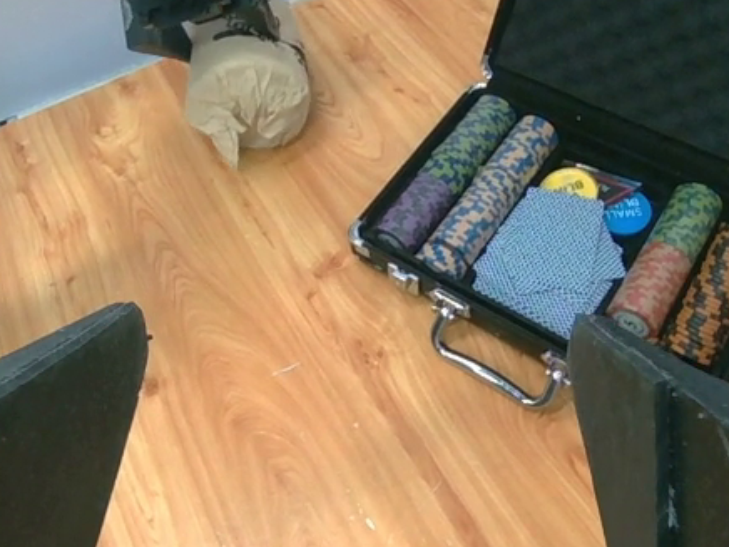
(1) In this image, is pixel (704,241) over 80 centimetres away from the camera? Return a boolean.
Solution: false
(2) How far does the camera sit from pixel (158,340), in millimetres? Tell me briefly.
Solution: Measured from the camera, pixel (158,340) is 581 millimetres away.
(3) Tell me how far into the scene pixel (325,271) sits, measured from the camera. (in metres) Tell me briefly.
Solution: Along the camera's viewing axis, pixel (325,271) is 0.603 metres out.
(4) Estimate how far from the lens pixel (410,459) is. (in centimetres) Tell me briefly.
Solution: Pixel (410,459) sits 51.6 centimetres from the camera.
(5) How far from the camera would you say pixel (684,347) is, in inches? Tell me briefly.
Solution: From the viewpoint of this photo, pixel (684,347) is 19.8 inches away.
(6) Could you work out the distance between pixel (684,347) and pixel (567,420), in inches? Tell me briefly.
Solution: In the real scene, pixel (684,347) and pixel (567,420) are separated by 3.8 inches, point to point.
